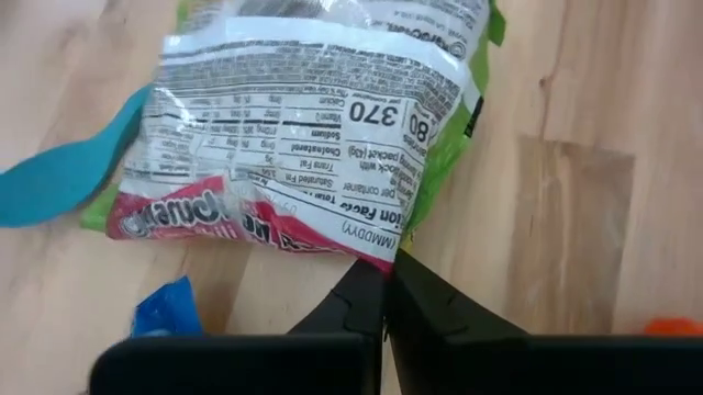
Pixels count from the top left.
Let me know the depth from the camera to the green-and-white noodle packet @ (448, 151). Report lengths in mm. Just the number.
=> 110
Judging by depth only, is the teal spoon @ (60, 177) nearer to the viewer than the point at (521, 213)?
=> no
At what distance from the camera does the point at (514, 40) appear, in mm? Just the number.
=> 146
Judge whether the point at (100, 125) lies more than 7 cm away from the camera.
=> yes
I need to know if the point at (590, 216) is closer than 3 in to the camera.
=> no
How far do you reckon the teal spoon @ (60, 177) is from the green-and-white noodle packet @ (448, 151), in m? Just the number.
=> 0.170
